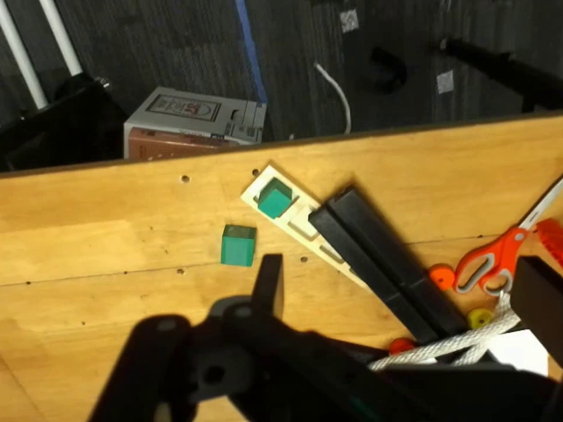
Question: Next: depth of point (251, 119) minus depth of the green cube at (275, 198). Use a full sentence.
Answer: Taking the green cube at (275, 198) as the reference, point (251, 119) is farther away by 803 mm.

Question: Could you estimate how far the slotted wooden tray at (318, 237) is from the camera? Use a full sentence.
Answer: The range from the camera to the slotted wooden tray at (318, 237) is 522 mm.

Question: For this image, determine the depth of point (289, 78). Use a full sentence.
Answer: The image puts point (289, 78) at a depth of 1359 mm.

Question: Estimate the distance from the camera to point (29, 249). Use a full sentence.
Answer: Along the camera's viewing axis, point (29, 249) is 566 mm out.

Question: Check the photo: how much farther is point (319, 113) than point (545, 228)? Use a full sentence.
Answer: The offset in depth of point (319, 113) relative to point (545, 228) is 910 mm.

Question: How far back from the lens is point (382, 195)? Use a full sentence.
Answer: The camera sees point (382, 195) at a depth of 498 mm.

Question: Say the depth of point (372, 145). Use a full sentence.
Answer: Along the camera's viewing axis, point (372, 145) is 469 mm out.

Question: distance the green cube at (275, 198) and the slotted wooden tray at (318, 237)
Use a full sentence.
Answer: A string stretched from the green cube at (275, 198) to the slotted wooden tray at (318, 237) would measure 84 mm.

